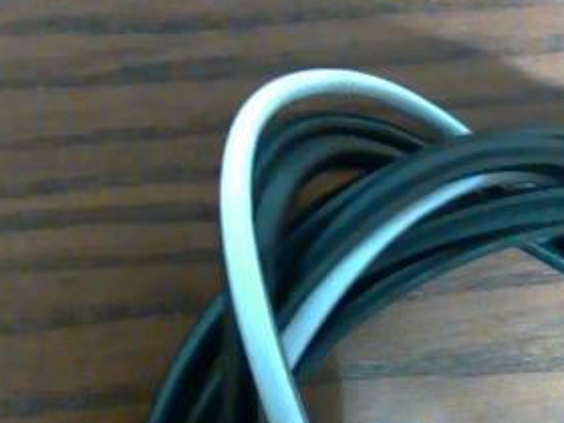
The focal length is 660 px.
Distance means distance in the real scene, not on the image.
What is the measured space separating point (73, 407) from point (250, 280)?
40 millimetres

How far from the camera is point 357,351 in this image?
0.323 feet

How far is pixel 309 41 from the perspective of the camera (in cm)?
9.4

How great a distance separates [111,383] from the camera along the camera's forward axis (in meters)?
0.091

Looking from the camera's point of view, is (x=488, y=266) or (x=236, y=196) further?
(x=488, y=266)

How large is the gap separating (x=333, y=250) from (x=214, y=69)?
31 millimetres

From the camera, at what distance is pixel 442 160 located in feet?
0.284

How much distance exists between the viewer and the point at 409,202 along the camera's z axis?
0.275ft

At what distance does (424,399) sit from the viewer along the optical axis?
0.101 meters

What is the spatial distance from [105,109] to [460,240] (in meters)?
0.050

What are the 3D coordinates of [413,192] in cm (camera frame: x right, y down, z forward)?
(1.6, -0.2, 8.4)

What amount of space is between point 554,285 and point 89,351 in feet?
0.235

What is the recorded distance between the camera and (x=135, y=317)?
91mm

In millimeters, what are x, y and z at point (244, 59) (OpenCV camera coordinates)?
(-5, -21, 92)

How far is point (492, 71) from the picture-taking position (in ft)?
0.328

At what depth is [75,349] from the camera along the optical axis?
0.294ft

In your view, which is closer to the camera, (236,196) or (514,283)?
(236,196)

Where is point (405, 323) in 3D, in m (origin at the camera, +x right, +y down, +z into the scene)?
(0.019, 0.017, 0.100)

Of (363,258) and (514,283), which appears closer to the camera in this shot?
(363,258)

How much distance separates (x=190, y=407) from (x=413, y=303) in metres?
0.038

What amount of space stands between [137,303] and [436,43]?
0.185ft
